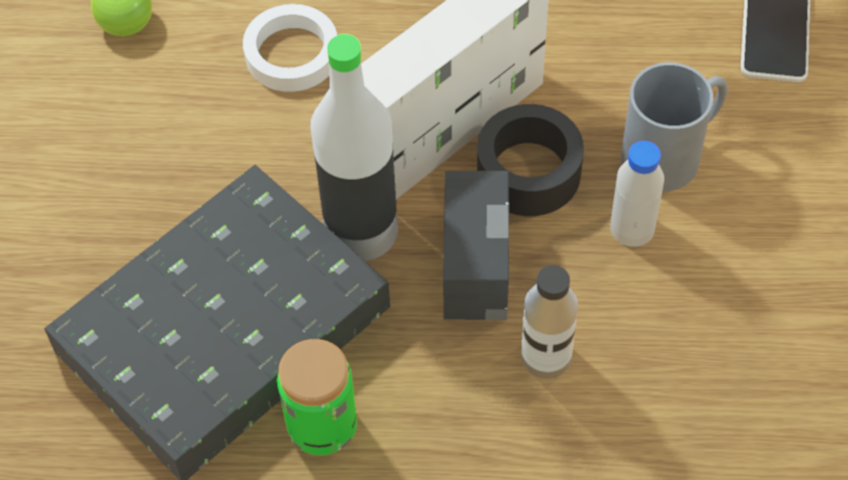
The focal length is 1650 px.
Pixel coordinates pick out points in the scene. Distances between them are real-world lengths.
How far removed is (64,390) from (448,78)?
0.487 meters

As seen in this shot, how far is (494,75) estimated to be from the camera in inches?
67.23

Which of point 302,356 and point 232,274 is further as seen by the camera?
point 232,274

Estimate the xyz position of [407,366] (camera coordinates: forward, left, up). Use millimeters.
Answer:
(1625, 16, -124)

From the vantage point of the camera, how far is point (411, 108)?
1.623 meters

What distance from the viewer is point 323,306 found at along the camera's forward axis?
1603 millimetres

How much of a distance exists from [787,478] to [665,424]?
0.124 meters

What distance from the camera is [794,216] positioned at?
1.709 meters

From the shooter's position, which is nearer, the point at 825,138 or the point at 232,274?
the point at 232,274

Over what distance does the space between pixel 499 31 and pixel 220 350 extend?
42.1 cm

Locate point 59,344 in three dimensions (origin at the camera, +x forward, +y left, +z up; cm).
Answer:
(158.8, 35.0, -10.0)

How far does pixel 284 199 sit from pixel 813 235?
54.3 cm

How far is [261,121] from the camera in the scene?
1.786 meters

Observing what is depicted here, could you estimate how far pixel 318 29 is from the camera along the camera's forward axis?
183.4cm

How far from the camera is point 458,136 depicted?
68.45 inches

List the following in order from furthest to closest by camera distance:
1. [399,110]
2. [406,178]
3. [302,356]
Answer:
[406,178]
[399,110]
[302,356]

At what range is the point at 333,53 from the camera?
145.1 cm
